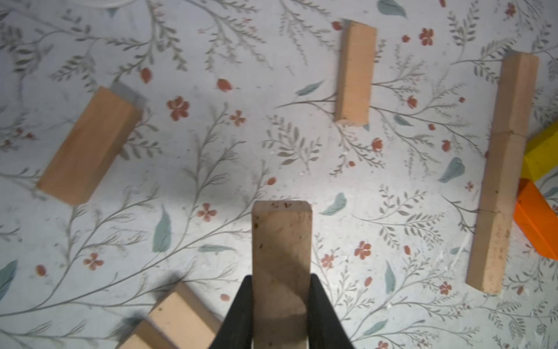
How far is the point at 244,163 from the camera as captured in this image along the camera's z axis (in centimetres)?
16.0

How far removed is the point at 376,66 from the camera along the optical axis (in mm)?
178

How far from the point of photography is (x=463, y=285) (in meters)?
0.204

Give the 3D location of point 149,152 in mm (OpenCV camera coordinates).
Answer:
(-98, -15, 148)

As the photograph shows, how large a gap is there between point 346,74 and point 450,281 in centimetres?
22.0

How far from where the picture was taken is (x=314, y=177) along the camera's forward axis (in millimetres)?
171

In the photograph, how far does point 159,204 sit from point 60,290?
3.40 inches

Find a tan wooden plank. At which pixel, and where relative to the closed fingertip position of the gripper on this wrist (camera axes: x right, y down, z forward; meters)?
(281, 242), offset (0.001, -0.026, -0.021)

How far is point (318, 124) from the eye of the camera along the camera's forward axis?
0.557 ft

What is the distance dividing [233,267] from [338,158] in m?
0.124

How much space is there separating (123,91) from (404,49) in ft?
0.788

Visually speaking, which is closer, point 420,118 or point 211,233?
point 211,233

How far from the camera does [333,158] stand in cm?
17.3

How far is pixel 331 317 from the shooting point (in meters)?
0.068

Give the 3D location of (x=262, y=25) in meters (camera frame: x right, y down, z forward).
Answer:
(-0.013, -0.112, 0.159)

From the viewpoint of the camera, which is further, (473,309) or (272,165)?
(473,309)

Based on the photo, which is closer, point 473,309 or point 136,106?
point 136,106

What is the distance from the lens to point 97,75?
141 mm
